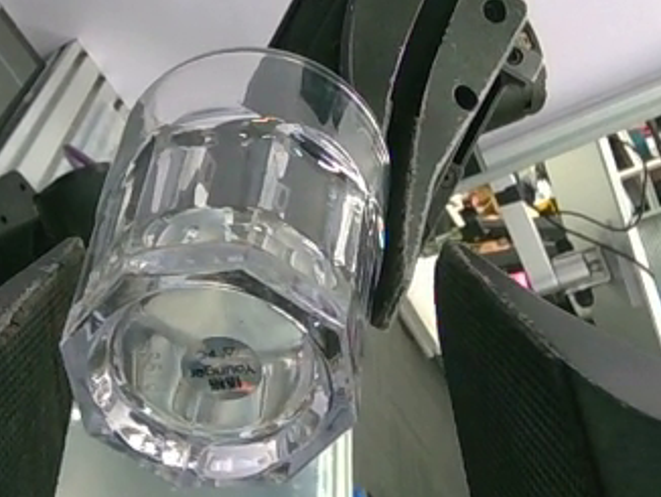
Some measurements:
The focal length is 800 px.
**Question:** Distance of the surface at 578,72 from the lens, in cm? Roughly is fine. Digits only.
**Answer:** 75

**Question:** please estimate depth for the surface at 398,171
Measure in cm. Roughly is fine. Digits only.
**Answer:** 19

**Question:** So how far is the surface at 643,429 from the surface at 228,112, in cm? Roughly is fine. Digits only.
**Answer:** 10

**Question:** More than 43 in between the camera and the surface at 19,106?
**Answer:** no

